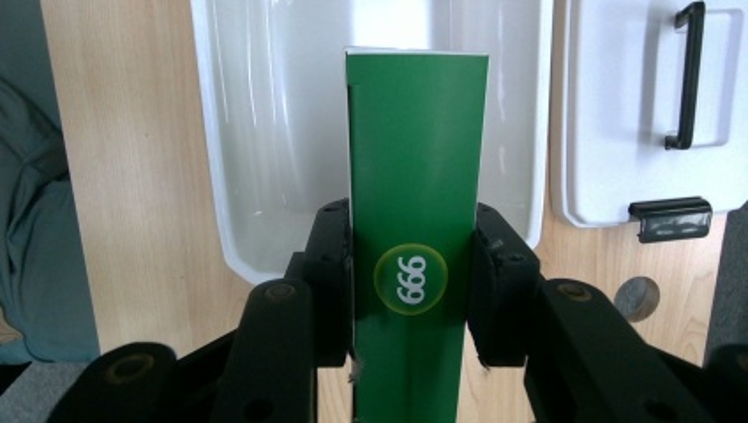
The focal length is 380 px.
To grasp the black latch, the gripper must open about 0.034 m.
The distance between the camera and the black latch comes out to 0.327 m.
